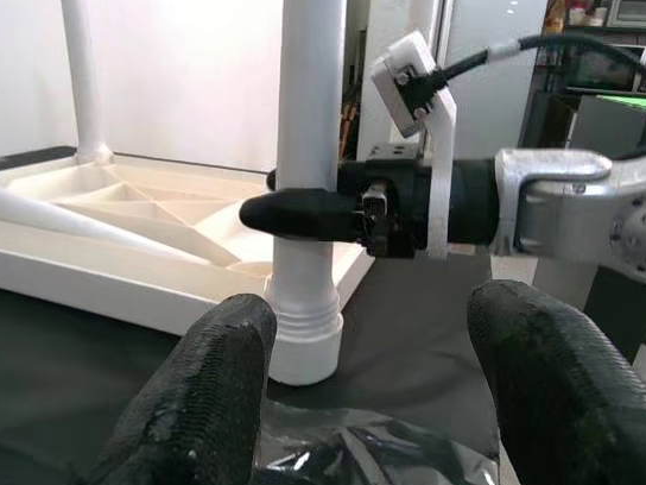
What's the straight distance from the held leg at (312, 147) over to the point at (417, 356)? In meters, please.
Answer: 0.173 m.
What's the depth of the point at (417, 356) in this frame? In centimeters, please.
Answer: 34.7 cm.
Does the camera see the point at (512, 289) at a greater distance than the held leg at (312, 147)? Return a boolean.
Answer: False
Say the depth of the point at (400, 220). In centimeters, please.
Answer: 26.8 cm.
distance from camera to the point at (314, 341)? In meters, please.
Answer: 0.299 m.
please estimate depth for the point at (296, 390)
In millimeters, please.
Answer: 306 mm.
